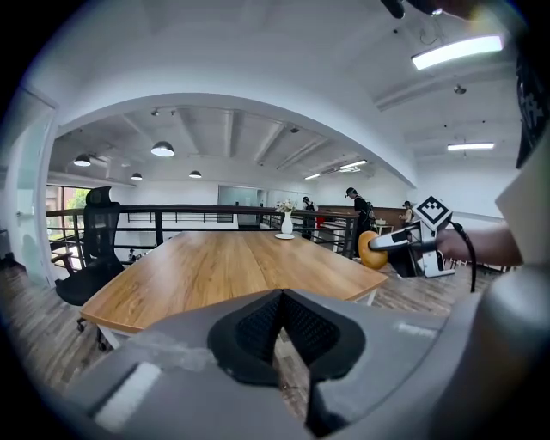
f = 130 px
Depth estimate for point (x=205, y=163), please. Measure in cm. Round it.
575 cm
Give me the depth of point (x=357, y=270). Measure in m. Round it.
0.50 m
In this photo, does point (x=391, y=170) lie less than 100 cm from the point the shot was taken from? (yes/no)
no
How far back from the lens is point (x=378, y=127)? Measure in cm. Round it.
197 cm
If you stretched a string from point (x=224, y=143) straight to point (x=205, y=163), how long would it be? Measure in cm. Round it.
169 cm
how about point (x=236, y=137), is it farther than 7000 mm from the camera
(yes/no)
no
